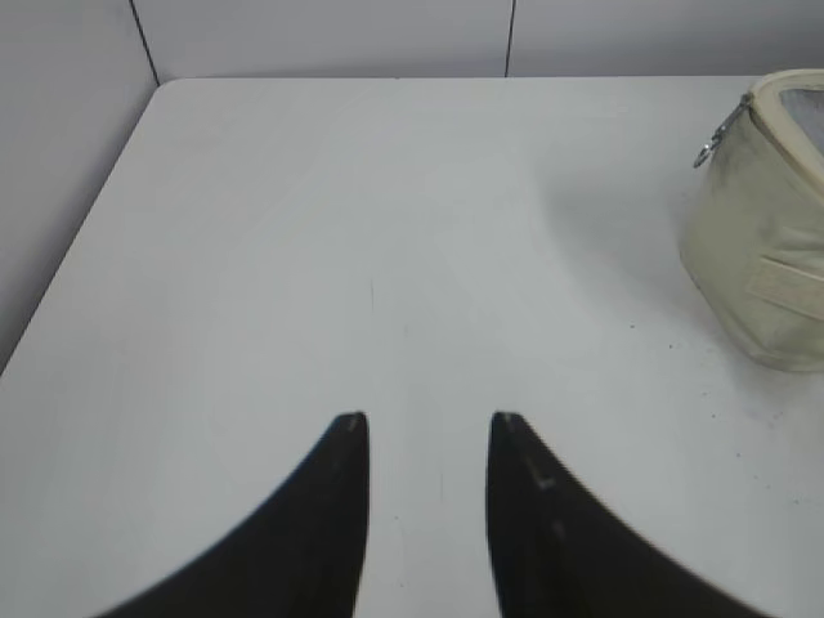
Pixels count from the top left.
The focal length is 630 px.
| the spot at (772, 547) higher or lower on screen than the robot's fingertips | Lower. |
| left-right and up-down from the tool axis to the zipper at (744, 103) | Right 0.205 m, up 0.039 m. |
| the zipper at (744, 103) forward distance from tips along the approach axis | 0.320 m. |
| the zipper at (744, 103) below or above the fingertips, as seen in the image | Above. |
